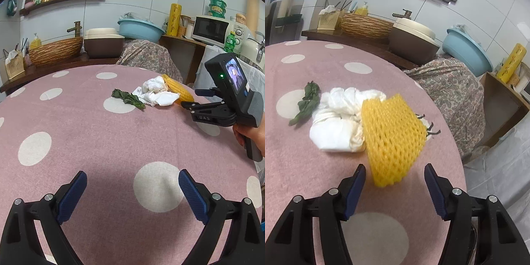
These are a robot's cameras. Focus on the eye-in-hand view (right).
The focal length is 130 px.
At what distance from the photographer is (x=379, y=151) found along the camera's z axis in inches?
4.61

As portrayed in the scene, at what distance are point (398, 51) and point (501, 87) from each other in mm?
894

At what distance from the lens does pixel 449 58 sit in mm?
551

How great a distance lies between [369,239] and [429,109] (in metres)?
0.260

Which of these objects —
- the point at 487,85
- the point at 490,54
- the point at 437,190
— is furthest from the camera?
the point at 487,85

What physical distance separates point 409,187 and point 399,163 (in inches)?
1.59

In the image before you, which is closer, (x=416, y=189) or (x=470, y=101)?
(x=416, y=189)

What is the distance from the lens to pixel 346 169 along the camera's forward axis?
12.6 centimetres

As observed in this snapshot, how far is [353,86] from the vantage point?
0.226 meters

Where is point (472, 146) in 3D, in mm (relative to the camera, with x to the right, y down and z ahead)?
(473, 90, 724)

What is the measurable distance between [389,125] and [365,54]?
35.4cm

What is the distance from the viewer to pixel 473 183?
454mm

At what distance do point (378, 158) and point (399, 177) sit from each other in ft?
0.088

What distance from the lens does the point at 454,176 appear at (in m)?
0.180

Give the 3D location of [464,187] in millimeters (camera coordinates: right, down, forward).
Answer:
(107, 86, 173)

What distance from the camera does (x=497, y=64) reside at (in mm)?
720

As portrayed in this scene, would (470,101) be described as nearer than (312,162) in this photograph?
No

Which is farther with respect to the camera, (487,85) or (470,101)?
(487,85)

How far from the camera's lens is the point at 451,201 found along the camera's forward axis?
0.227 ft

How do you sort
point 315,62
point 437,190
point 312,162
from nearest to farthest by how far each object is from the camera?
point 437,190 < point 312,162 < point 315,62

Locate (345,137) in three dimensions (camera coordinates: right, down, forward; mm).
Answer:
(-47, 4, 111)

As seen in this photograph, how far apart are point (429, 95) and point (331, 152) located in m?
0.561

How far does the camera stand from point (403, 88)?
29.5 centimetres
